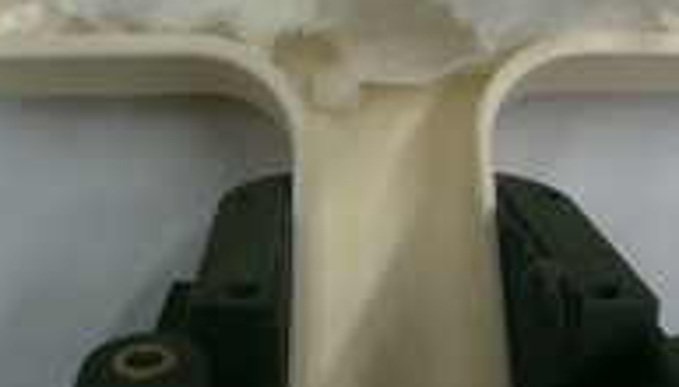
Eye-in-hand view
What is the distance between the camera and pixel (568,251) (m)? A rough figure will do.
Estimated at 0.08 m.
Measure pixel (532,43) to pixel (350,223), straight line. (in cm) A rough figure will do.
That's roughly 3 cm.
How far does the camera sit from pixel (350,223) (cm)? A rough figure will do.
Approximately 10 cm.
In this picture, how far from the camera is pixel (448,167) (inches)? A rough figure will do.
It's 4 in away.
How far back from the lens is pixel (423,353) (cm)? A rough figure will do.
I'd say 9 cm.
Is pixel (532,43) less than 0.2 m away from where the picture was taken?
Yes
